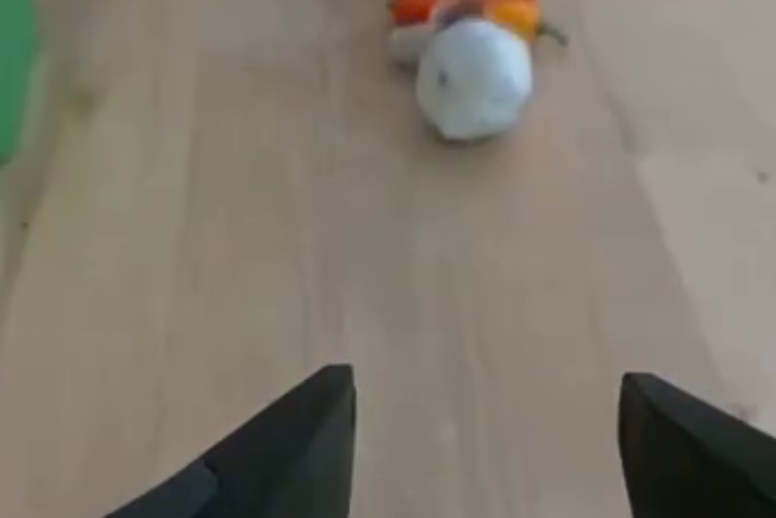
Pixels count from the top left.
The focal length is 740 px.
Query: Looking at the white bulb at (475, 71), how wide is it in cm? No need to be exact.
Result: 4
